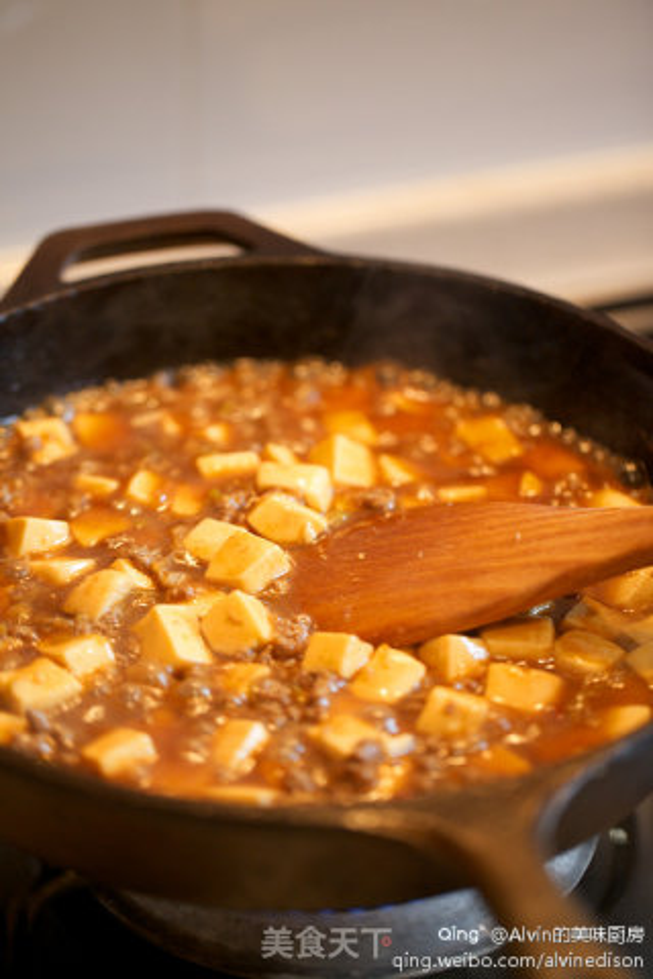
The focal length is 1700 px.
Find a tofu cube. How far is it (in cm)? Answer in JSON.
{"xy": [356, 735], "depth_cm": 49.7}
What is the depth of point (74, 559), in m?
0.580
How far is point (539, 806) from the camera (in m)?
0.419
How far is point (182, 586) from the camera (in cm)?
56.1
